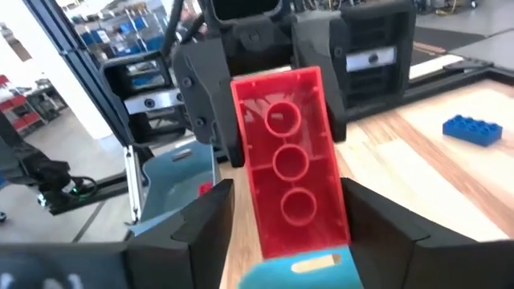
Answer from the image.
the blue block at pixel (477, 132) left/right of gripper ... Right.
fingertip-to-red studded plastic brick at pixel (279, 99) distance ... 1.5 inches.
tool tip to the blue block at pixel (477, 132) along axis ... 10.3 inches.
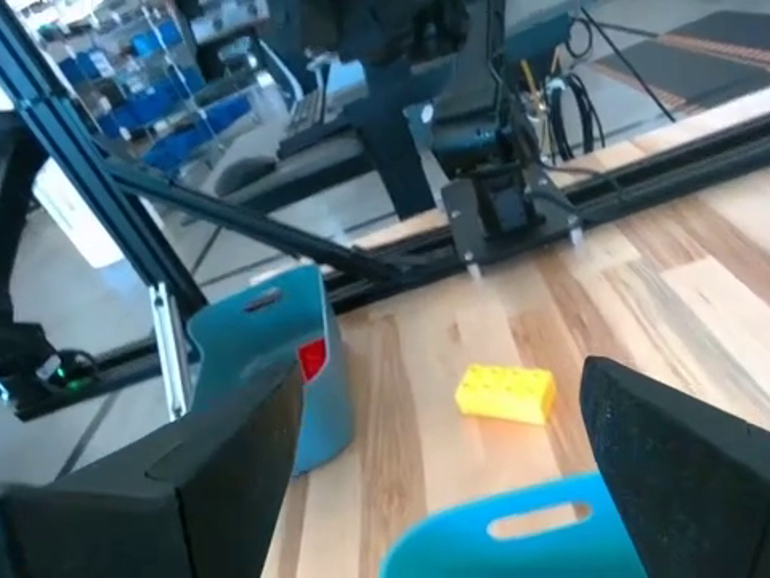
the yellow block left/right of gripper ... Right.
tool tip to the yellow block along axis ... 8.6 inches.
